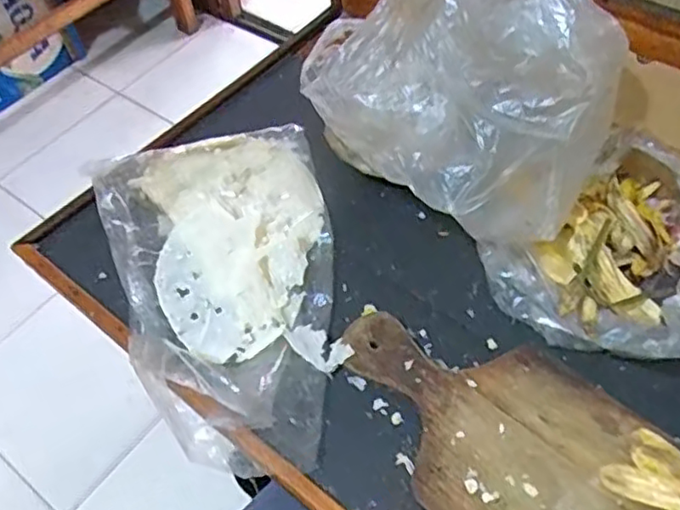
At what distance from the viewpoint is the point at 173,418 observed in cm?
51.2

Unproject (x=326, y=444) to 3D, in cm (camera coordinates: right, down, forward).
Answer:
(-1.1, 15.3, 52.8)

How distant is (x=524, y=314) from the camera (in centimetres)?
56.0

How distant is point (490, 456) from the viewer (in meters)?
0.504

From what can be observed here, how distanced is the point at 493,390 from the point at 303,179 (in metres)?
0.287

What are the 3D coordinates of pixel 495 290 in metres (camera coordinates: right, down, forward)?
(0.138, 0.031, 0.575)

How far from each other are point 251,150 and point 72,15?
45.06 inches

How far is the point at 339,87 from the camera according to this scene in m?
0.598

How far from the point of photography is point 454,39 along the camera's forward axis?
0.526 m

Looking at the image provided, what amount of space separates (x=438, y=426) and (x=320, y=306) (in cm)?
15.0

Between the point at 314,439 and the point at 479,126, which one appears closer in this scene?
the point at 479,126

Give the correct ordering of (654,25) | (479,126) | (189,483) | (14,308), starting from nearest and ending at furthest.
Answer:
(479,126)
(654,25)
(189,483)
(14,308)

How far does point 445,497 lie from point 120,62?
153.1 centimetres

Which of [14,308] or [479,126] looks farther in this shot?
[14,308]

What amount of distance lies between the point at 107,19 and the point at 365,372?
141.1 cm

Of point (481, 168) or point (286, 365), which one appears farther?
point (286, 365)

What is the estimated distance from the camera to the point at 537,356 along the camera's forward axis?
0.541 meters

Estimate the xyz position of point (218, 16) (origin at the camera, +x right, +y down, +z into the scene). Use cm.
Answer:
(-33.0, -65.0, 177.5)

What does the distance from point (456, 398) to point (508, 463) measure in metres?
0.064

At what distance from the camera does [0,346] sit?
1333 millimetres

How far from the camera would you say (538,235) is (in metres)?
0.529

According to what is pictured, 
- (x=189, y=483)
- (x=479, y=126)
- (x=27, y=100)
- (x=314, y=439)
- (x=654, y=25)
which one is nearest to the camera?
(x=479, y=126)

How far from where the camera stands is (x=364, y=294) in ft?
1.979
